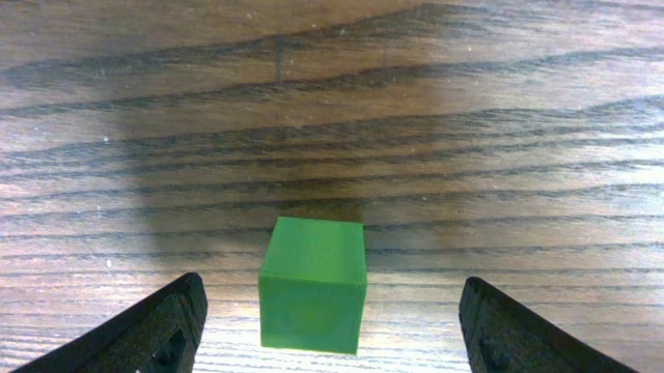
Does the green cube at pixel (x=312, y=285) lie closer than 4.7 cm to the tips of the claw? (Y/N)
Y
